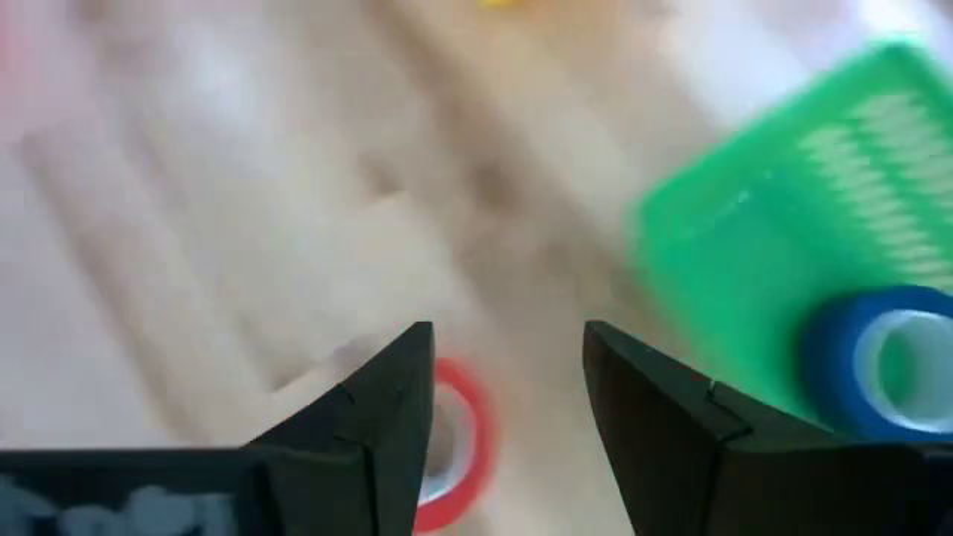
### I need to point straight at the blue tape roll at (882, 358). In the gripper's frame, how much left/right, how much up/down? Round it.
It's 15 centimeters right and 5 centimeters down.

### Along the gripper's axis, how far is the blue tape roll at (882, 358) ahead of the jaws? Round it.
Something like 7 centimeters.

